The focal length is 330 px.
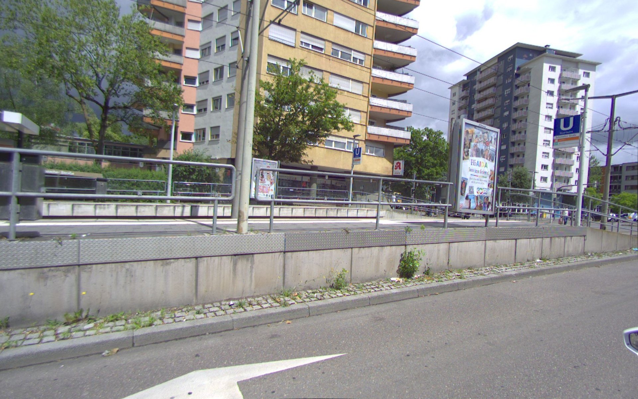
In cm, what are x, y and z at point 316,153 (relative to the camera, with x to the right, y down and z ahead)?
(-47, -433, 3045)

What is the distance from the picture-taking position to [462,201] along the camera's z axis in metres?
6.91

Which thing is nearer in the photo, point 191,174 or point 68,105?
point 191,174

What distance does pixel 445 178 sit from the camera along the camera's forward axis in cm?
680

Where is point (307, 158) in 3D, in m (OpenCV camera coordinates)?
(-1.16, -3.35, 26.50)

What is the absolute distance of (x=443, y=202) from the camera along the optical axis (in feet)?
21.8

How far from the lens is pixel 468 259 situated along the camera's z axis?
693 centimetres

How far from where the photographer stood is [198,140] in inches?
1292

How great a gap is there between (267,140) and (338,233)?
19616 millimetres

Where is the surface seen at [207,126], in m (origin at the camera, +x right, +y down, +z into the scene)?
(-11.08, -7.10, 31.89)

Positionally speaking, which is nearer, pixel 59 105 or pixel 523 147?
pixel 59 105

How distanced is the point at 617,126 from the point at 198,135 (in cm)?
3593

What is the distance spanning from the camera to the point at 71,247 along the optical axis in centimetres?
345

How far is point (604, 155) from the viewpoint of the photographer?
78.8 ft

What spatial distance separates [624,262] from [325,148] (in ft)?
79.6

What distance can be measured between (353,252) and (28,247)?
160 inches

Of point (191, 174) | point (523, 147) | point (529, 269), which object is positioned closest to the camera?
point (529, 269)

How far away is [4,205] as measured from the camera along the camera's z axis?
10.8 ft

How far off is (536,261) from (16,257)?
931 centimetres

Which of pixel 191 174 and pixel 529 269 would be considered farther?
pixel 191 174

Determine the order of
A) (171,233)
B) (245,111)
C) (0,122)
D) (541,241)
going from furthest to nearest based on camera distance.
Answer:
(0,122)
(541,241)
(245,111)
(171,233)

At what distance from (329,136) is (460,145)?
2486 centimetres

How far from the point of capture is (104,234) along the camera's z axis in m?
3.86
